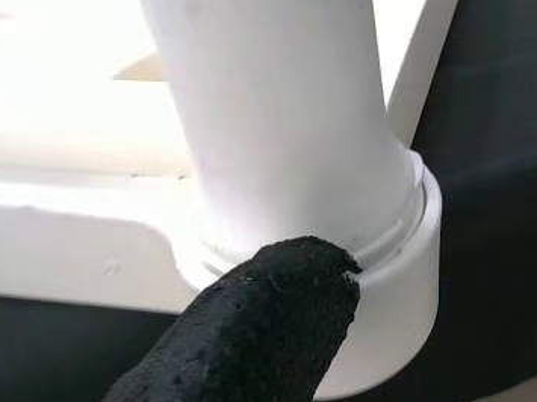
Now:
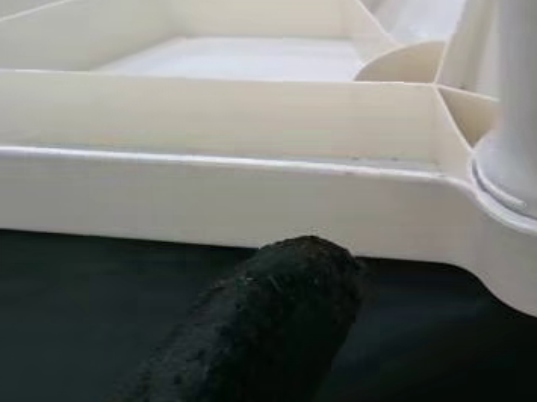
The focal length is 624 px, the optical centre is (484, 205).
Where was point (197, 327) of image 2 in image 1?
on the gripper
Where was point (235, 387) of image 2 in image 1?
on the gripper
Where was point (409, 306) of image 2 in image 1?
hidden
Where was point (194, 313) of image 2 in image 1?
on the gripper
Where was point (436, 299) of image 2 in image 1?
hidden
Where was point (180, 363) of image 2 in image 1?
on the gripper
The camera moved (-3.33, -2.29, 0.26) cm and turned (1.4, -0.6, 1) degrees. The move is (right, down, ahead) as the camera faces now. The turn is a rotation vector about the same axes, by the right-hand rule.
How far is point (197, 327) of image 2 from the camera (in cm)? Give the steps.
Same point in image 1: it moves with the camera, so can't triangulate
Depth ≈ 6.7 cm
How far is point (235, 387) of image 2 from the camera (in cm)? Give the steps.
Same point in image 1: it moves with the camera, so can't triangulate
Depth ≈ 6.4 cm
